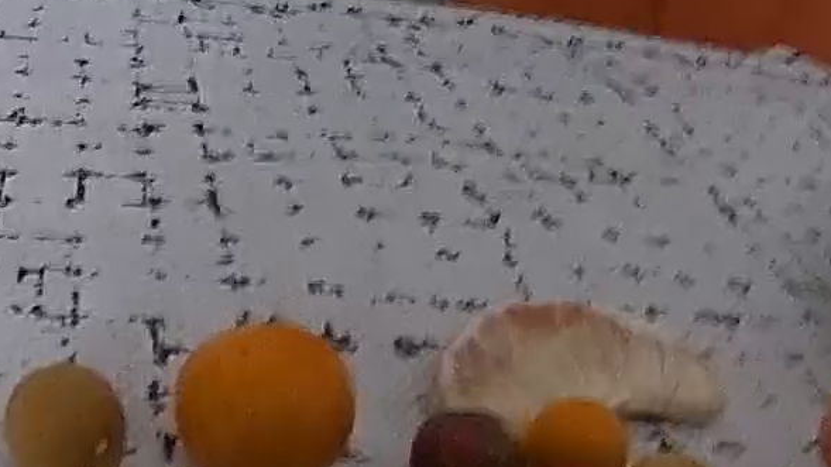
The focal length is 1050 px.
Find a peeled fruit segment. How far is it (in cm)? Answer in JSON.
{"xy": [524, 357], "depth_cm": 25.4}
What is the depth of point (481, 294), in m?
0.299
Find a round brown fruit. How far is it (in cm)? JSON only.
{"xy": [469, 466], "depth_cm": 21.6}
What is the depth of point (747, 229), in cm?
36.5
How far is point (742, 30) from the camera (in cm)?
83.2
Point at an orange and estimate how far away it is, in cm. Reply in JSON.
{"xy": [264, 395], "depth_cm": 21.2}
